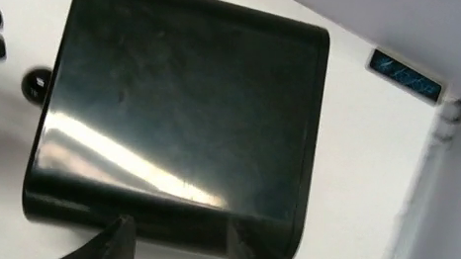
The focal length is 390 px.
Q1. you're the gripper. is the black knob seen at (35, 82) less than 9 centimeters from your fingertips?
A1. No.

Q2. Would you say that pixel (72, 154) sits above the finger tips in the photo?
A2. Yes.

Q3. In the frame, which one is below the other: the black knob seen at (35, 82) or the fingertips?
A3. The fingertips.

